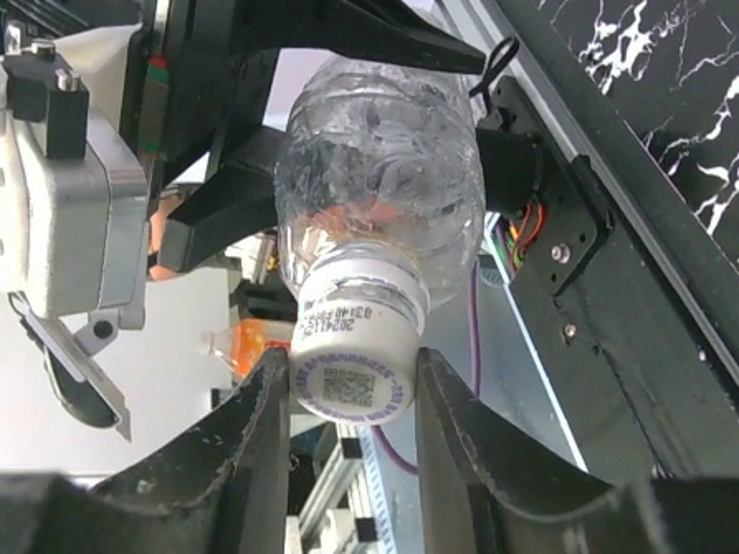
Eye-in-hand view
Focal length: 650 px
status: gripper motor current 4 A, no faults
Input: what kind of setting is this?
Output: It looks like a robot workspace, with metal framing, exposed wires and a black surface with white marble-like veins.
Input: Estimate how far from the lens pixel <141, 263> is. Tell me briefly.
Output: Approximately 16.1 cm.
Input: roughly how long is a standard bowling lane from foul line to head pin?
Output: It's 60 feet, or about 18.3 m.
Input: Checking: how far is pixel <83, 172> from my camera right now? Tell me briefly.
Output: Estimated at 14.1 cm.
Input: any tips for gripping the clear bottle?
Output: Grip gently, thin plastic can crush.
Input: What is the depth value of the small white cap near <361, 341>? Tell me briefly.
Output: Maybe 13.3 cm.
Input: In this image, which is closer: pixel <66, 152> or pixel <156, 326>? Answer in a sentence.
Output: Pixel <66, 152> is closer.
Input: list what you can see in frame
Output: A clear plastic bottle with a white cap, black gripper fingers, an orange bottle in the background, some wiring and a black marble-patterned surface.
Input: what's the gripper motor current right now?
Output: 4 A
